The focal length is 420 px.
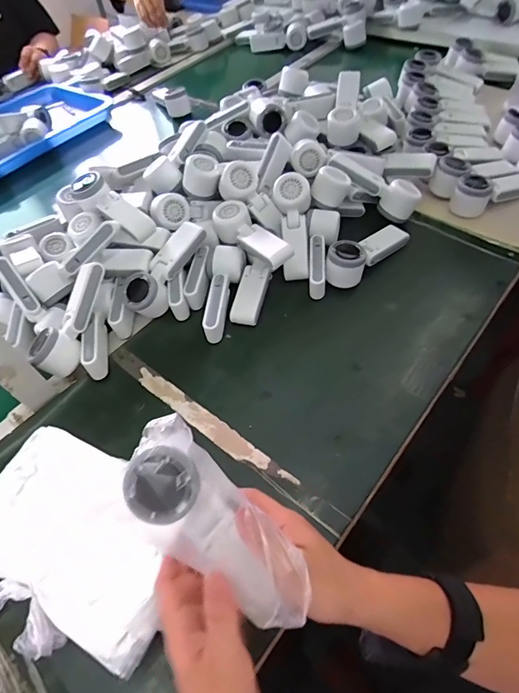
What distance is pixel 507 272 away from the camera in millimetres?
666

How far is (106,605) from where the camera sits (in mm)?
390

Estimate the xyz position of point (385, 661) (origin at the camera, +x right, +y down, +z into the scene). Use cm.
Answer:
(11.1, 27.7, 37.0)

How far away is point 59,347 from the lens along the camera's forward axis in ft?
1.917

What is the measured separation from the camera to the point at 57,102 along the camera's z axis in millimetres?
1163

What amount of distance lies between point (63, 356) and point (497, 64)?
112.6 cm

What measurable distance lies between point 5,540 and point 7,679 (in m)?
0.127

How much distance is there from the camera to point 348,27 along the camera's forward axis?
3.771 ft

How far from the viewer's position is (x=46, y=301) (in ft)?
2.075

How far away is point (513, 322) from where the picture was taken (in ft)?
3.469

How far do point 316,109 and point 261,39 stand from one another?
2.136ft

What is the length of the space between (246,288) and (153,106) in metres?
0.862

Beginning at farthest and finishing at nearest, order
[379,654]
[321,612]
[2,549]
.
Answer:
[2,549] → [379,654] → [321,612]

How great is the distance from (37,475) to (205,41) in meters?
1.396

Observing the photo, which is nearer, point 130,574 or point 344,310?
point 130,574

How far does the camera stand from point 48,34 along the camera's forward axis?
4.822 feet

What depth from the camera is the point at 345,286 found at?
2.164 ft

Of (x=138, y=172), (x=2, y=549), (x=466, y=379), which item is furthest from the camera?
(x=466, y=379)

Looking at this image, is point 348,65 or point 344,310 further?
point 348,65

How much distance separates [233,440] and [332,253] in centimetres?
31.5

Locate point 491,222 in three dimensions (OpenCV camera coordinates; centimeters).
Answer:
(39.2, -21.0, 71.1)

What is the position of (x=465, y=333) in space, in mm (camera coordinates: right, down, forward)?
(303, -19, 619)

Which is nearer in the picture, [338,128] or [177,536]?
[177,536]
